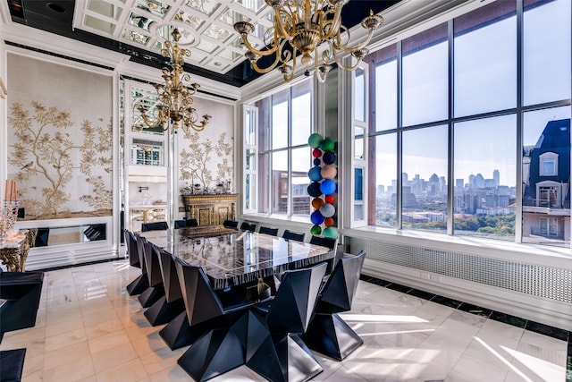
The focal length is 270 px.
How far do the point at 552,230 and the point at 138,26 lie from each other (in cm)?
669

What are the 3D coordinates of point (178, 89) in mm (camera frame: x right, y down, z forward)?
(-1604, -1518, 4066)

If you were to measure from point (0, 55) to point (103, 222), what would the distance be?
3.16m

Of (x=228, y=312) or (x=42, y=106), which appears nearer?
(x=228, y=312)

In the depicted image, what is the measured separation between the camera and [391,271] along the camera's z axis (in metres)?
4.23

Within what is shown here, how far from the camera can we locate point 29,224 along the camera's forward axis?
4742mm

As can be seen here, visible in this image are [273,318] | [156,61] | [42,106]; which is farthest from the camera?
[156,61]

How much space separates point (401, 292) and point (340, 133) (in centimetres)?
276

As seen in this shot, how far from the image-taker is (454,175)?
405 centimetres

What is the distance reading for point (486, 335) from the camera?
8.89 ft

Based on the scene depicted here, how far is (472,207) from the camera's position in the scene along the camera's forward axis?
3.91m

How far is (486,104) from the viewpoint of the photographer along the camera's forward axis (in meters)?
3.75

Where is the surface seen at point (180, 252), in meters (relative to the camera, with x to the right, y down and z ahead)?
(-1.14, 0.67, 2.95)

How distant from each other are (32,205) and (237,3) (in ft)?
15.9

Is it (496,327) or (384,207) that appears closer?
(496,327)

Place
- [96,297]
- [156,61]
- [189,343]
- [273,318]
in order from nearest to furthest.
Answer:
[273,318]
[189,343]
[96,297]
[156,61]

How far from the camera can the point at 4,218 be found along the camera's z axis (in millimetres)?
3361

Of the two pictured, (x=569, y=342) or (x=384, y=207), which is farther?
(x=384, y=207)

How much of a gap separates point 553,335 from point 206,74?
24.1 ft

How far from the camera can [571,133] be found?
3.05 meters

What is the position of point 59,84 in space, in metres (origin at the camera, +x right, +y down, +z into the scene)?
(-4.16, -1.95, 5.02)

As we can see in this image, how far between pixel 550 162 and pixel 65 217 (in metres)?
7.53

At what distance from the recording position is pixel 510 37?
141 inches
